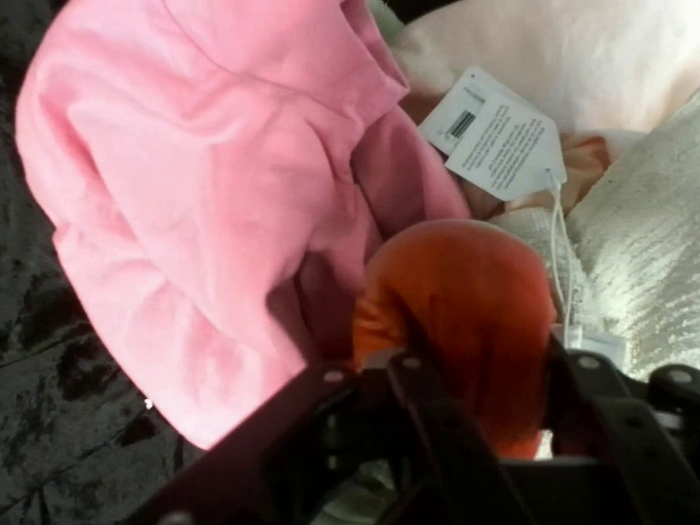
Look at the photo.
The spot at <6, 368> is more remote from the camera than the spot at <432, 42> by 12.3 centimetres.
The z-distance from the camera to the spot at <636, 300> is 18.4 centimetres.
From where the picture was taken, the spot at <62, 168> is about 22.3 centimetres away.
